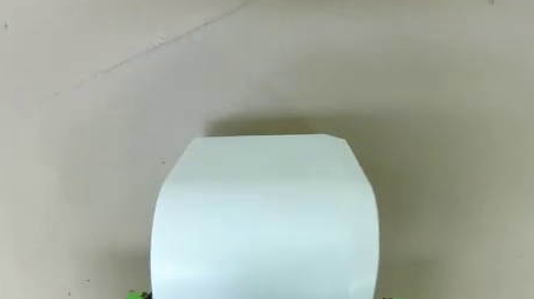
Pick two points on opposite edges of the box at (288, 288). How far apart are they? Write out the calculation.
Physical size ≈ 4.7 cm
Edge pixels: (151, 288), (375, 288)
Apparent size = 375 - 151 = 224 px
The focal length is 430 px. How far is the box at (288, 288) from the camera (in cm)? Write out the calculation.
Distance from the camera = focal length × physical size / apparent size = 430 × 4.7 / 224 = 9.0 cm
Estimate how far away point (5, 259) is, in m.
0.169
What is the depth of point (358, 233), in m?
0.083
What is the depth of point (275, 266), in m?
0.082
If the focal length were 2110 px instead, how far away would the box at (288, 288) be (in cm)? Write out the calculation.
Distance from the camera = focal length × physical size / apparent size = 2110 × 4.7 / 224 = 44.3 cm
